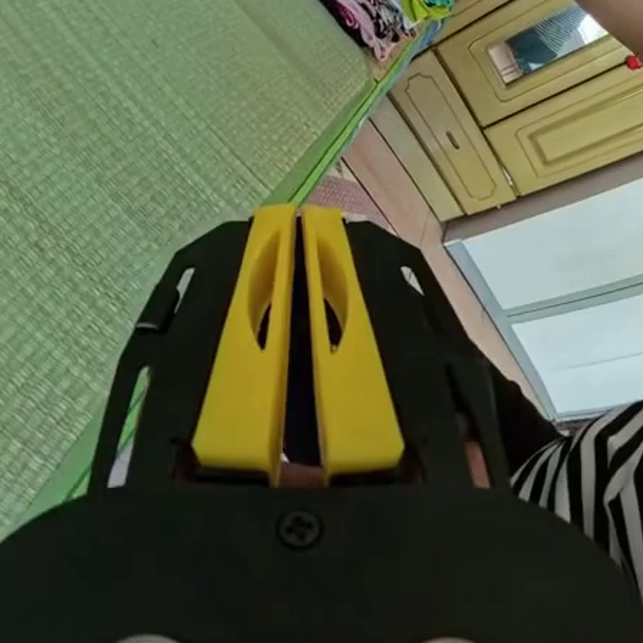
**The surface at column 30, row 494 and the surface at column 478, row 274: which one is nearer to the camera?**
surface at column 30, row 494

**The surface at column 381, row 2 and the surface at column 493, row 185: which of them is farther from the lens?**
surface at column 493, row 185

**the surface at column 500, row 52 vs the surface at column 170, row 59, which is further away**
surface at column 500, row 52

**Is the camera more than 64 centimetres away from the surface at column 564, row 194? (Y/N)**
Y

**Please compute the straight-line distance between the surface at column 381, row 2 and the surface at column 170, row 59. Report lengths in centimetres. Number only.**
39.9

